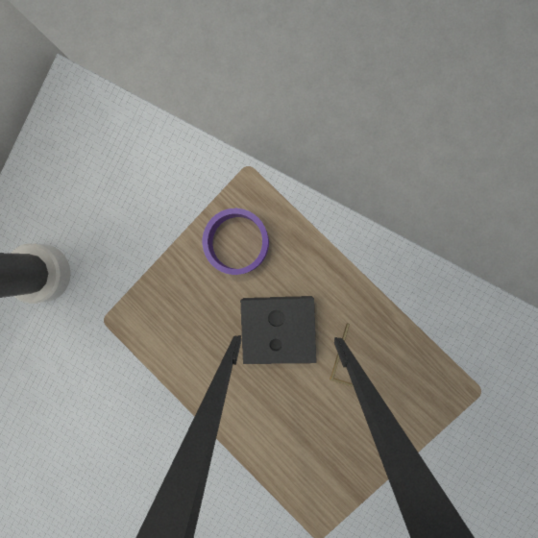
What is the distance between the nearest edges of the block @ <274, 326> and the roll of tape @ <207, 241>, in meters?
0.036
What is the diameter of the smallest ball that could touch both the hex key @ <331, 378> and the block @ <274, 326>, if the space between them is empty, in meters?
0.030
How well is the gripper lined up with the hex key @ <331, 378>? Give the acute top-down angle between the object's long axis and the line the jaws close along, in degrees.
75
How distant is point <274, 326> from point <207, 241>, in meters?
0.149
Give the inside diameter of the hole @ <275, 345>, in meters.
0.017
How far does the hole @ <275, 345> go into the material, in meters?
0.009
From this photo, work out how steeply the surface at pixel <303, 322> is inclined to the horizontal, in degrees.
0
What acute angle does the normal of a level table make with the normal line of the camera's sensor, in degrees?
4
